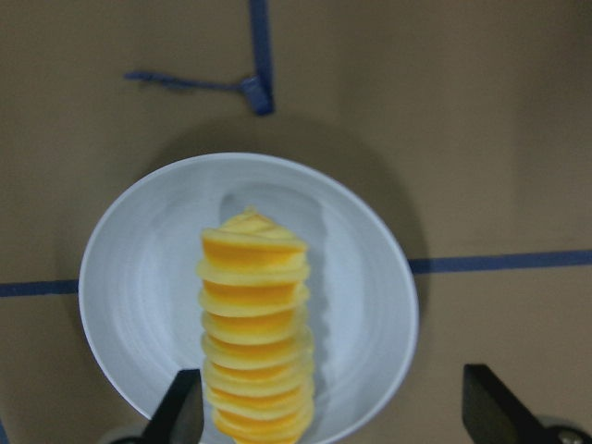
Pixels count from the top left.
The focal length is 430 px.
Let me know the depth of the point at column 210, row 143.
24 cm
Distance of the point at column 60, row 51 from the lens?
23 cm
What's the depth to the point at column 483, row 21?
21 cm
Need depth of the point at column 344, row 30 from the camera.
21 cm
How far is the point at column 459, row 43 from the point at column 210, row 143?
14 cm
What distance separates the point at column 229, row 40 from the camera?
22 cm
